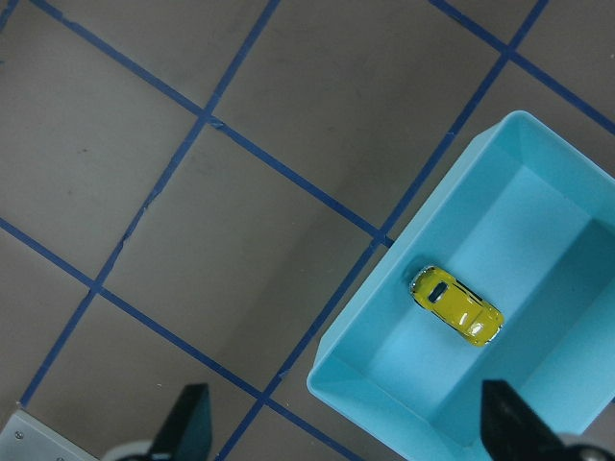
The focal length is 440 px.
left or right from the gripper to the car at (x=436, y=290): Right
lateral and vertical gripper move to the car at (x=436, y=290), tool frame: Right 12.3 centimeters, down 3.5 centimeters
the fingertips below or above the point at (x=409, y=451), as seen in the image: Above
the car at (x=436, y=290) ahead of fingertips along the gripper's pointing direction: 31.4 centimeters
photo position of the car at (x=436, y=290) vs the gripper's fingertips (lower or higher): Higher
